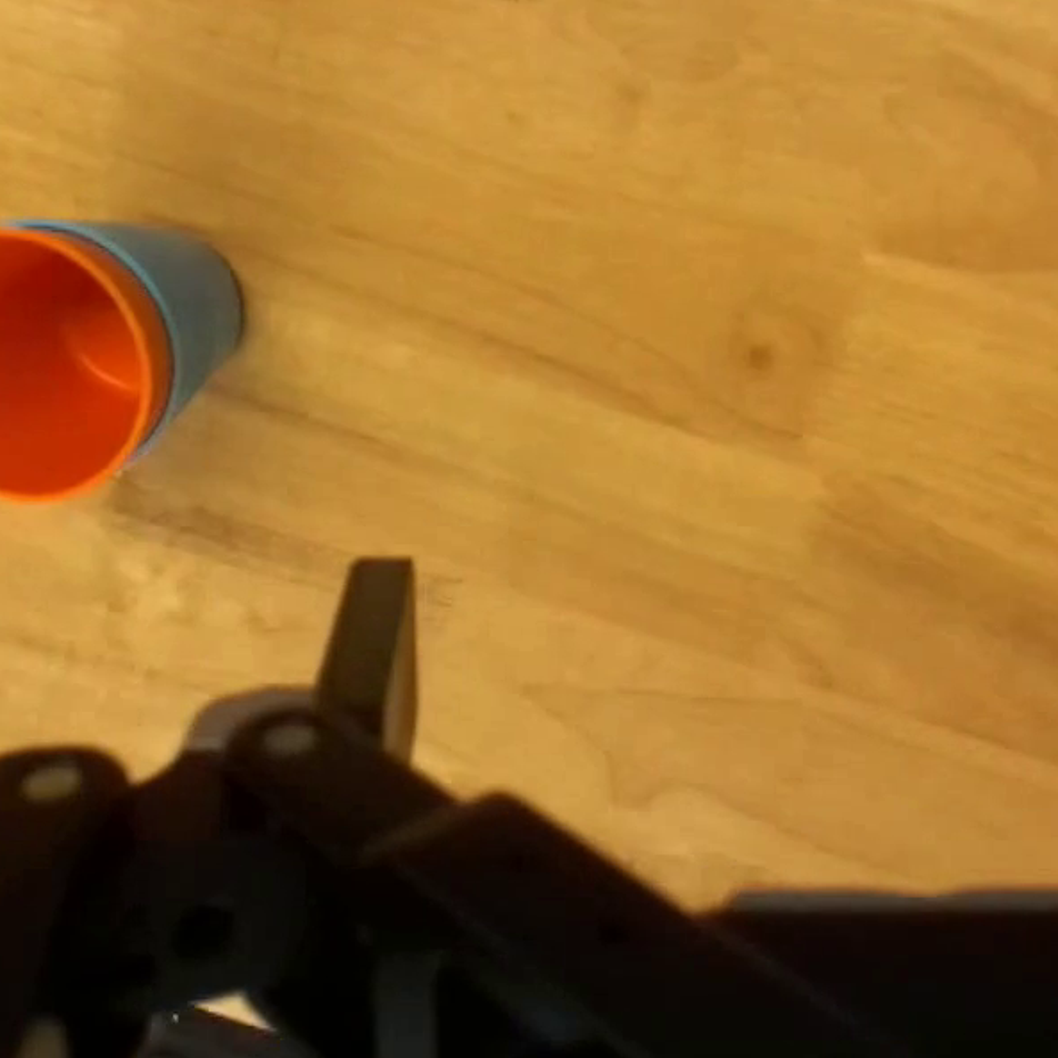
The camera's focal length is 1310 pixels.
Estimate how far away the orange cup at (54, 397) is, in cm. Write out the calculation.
Physical size ≈ 8.3 cm
Endpoints: (44, 499), (71, 226)
Apparent size = √((71 − 44)² + (499 − 226)²) = 274 px
Distance = focal length × physical size / apparent size = 1310 × 8.3 / 274 = 39.7 cm
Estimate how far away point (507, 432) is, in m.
0.456
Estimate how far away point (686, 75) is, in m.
0.414
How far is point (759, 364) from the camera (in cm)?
43.7
